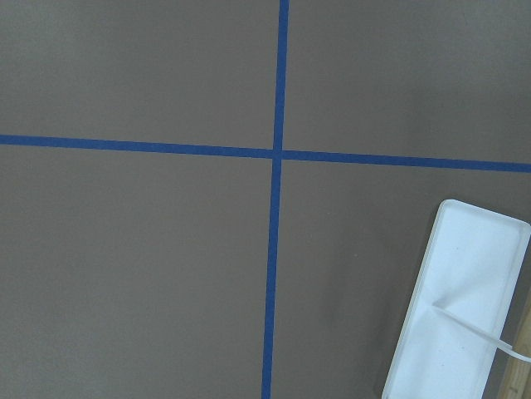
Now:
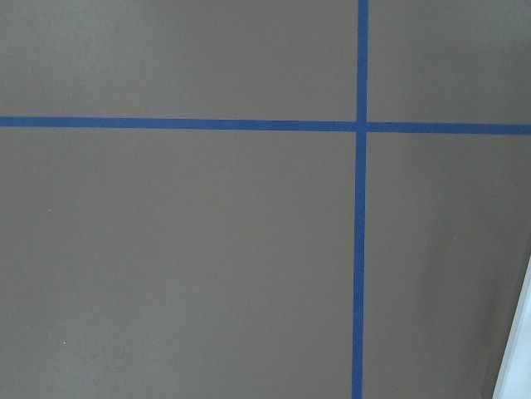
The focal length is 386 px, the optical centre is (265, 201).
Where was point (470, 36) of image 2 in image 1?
[375, 76]
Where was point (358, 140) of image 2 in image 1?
[274, 166]
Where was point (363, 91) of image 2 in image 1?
[280, 121]
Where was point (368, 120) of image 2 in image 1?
[284, 148]
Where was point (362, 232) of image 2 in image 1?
[275, 248]
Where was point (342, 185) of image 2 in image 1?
[258, 206]
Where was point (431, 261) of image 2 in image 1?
[335, 274]
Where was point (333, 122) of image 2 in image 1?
[252, 149]
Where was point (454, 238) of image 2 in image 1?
[354, 254]
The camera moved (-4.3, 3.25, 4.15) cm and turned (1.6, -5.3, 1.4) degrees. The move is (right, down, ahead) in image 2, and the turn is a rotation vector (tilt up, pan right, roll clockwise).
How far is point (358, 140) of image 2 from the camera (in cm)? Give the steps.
Match in image 1: (274, 166)
Lens distortion: small
Without the rotation = (274, 166) rotated by (-1.6, 5.3, -1.4) degrees = (309, 176)
Shift in x = 309 - 358 = -49 px
Pixels from centre = 309 - 265 = 44 px
Depth = (focal length * move right - pixels from centre * move ahead) / shift = (386 * (-4.3) - 44 * 4.15) / (-49) = (-1659.8 - 182.6) / (-49) = -1842.4 / (-49) = 37.6 cm
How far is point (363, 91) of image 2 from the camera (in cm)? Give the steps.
Match in image 1: (280, 121)
Lens distortion: small
Without the rotation = (280, 121) rotated by (-1.6, 5.3, -1.4) degrees = (314, 131)
Shift in x = 314 - 363 = -49 px
Pixels from centre = 314 - 265 = 49 px
Depth = (focal length * move right - pixels from centre * move ahead) / shift = (386 * (-4.3) - 49 * 4.15) / (-49) = (-1659.8 - 203.35) / (-49) = -1863.15 / (-49) = 38.0 cm
